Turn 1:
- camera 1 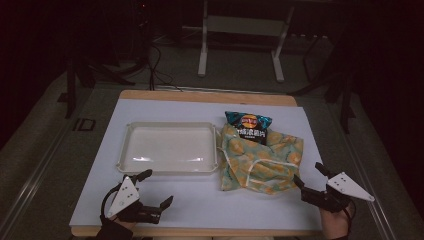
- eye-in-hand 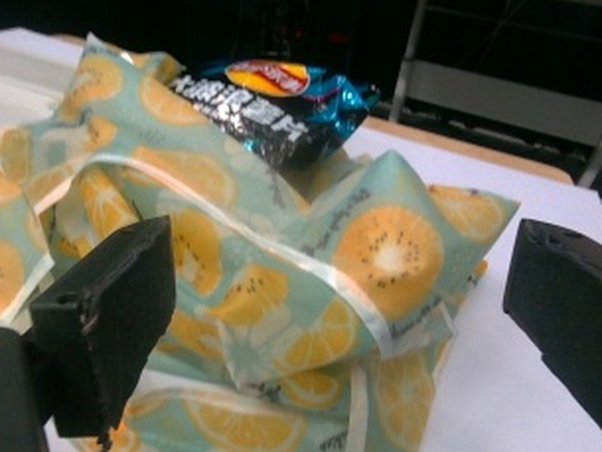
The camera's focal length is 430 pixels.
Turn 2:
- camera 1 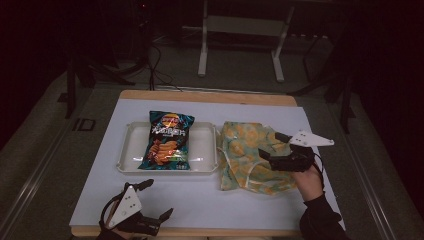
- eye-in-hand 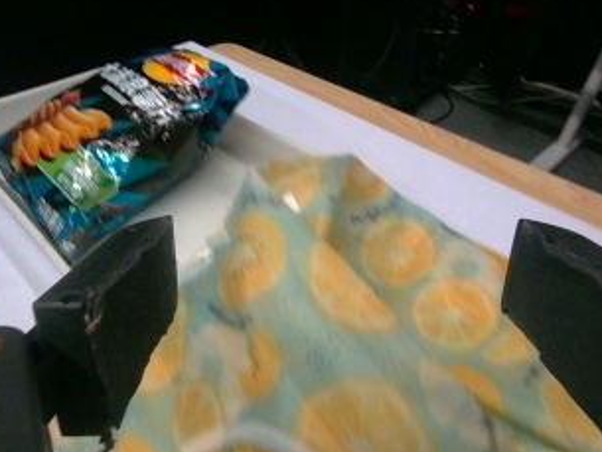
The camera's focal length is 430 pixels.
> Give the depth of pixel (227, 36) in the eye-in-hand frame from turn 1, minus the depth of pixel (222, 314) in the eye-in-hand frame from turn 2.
1.371 m
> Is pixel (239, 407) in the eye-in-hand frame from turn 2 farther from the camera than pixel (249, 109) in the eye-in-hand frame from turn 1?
no
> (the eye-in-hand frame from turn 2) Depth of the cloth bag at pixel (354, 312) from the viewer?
0.177 m
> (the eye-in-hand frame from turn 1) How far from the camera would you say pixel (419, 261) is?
0.161 m
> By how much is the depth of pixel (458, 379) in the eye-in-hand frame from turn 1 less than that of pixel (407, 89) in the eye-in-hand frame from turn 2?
1.386 m
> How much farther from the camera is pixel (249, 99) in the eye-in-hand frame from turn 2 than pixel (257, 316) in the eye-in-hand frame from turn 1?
0.372 m
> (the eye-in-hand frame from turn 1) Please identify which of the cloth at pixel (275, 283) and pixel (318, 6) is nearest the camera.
the cloth at pixel (275, 283)
